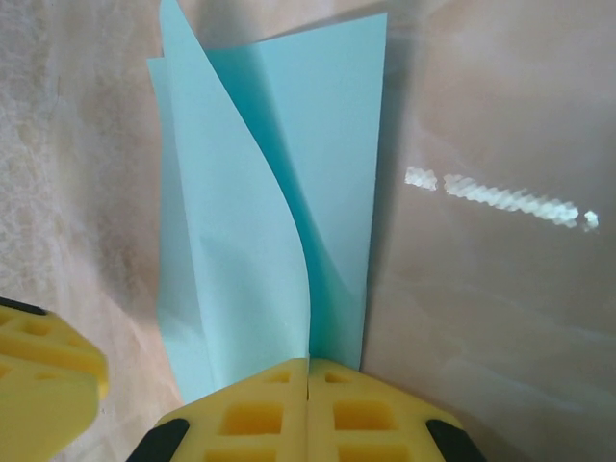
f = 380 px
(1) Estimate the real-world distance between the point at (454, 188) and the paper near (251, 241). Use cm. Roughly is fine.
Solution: Approx. 5 centimetres.
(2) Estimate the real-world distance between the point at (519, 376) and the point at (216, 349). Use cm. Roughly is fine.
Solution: Approx. 8 centimetres.
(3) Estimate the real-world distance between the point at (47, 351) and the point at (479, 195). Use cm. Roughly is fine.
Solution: Approx. 13 centimetres.
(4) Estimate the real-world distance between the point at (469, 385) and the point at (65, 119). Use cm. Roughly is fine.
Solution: Approx. 22 centimetres.
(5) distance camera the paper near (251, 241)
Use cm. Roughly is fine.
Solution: Approx. 10 centimetres.
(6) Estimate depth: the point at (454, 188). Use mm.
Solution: Approx. 67 millimetres.
